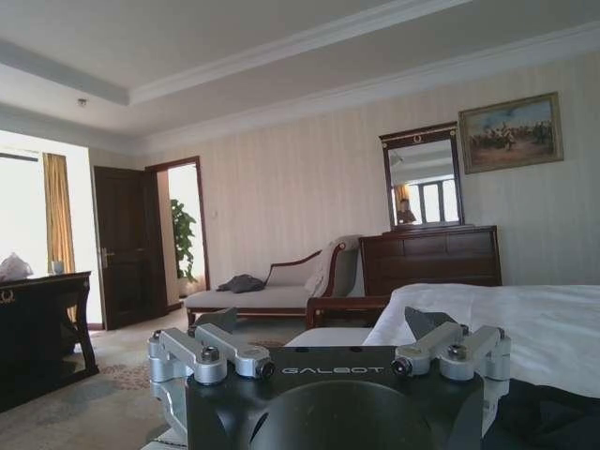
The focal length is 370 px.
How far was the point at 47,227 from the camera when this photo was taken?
181.54 inches

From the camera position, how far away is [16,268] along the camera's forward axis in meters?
2.664

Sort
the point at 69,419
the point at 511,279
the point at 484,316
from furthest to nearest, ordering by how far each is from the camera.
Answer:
the point at 511,279 > the point at 69,419 > the point at 484,316

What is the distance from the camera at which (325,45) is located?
299.8cm

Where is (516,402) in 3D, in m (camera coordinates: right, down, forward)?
(0.335, 0.271, 0.576)

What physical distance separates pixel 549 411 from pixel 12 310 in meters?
3.015

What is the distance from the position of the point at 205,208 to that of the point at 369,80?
2.459m

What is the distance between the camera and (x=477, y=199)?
11.417 feet

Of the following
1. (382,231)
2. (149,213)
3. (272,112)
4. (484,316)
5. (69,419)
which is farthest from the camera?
(149,213)

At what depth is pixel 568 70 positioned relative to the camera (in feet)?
10.419

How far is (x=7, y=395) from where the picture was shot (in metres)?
2.380

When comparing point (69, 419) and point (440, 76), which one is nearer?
point (69, 419)

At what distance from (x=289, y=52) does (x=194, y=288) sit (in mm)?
3667

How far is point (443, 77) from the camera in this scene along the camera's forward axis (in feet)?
11.698

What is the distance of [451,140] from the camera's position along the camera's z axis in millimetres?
3516

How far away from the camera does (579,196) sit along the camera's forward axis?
3.164 metres

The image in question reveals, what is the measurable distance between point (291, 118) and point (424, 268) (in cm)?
222.2

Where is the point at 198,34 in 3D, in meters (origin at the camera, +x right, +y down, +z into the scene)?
(-0.815, -1.534, 2.869)

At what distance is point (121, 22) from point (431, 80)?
108.29 inches

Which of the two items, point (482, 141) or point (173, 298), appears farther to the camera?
point (173, 298)

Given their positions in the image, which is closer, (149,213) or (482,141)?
(482,141)

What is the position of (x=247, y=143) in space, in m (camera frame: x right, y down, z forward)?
(-0.651, -1.034, 4.421)

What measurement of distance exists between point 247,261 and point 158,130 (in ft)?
6.715
